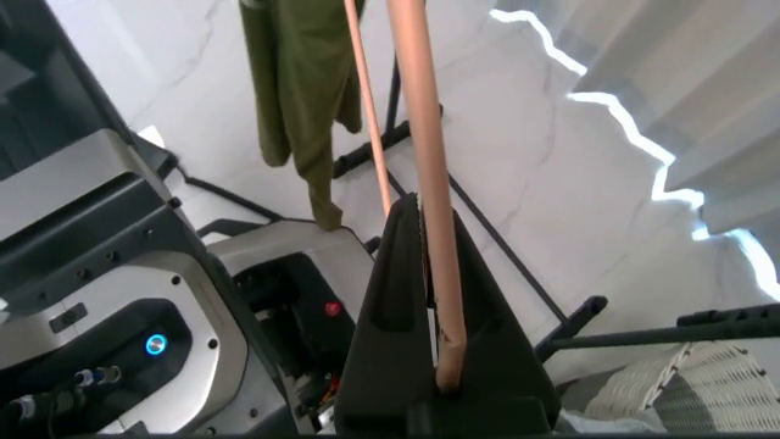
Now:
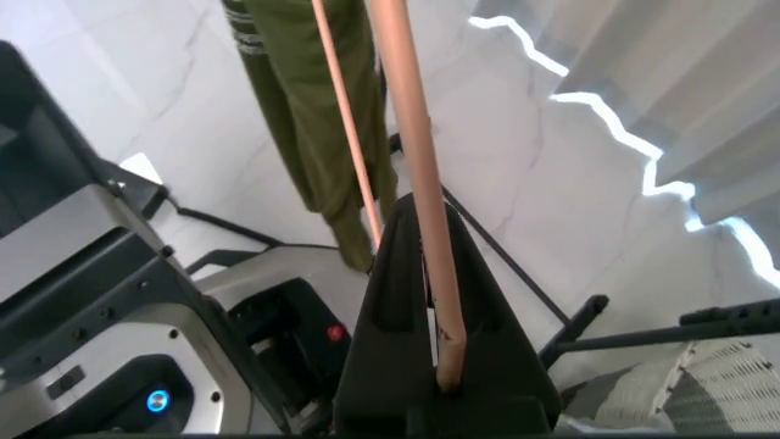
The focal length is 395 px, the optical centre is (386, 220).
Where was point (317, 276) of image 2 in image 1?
[318, 252]
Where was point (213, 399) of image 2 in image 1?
[210, 346]
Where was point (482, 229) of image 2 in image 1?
[486, 222]
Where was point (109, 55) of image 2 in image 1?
[128, 21]
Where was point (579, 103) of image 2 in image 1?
[596, 103]
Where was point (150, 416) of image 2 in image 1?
[148, 358]
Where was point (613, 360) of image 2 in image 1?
[607, 358]
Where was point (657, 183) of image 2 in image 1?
[666, 189]
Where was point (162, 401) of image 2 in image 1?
[160, 345]
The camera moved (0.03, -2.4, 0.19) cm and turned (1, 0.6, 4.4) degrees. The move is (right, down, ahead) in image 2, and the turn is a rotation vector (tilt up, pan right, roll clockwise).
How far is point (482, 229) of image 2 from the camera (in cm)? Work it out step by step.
Same point in image 1: (486, 222)
Lens distortion: small
Without the rotation = (486, 222) rotated by (-1, -0.6, -4.4) degrees = (482, 221)
Parallax in y = 221 - 229 = -8 px, too small to triangulate
Depth by eye ≈ 114.1 cm
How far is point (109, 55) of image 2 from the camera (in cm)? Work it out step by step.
Same point in image 1: (128, 21)
Lens distortion: small
Without the rotation = (128, 21) rotated by (-1, -0.6, -4.4) degrees = (110, 49)
Parallax in y = 49 - 55 = -6 px, too small to triangulate
Depth by eye ≈ 128.2 cm
